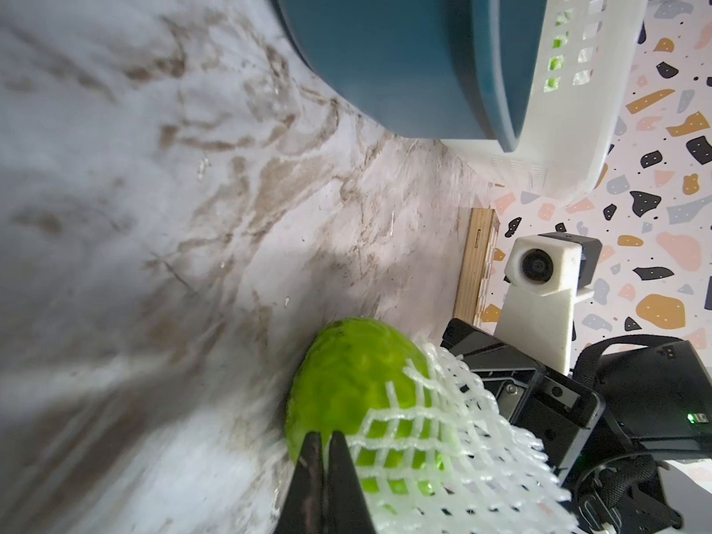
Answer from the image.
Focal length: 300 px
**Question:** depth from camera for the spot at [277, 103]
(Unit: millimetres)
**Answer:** 102 millimetres.

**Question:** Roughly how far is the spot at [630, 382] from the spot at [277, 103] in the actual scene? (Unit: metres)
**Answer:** 0.273 metres.

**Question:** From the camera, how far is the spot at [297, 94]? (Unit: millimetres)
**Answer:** 110 millimetres.

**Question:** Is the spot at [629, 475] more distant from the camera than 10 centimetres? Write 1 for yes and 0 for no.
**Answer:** 1

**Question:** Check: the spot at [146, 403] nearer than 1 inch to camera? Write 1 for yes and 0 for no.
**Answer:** 0

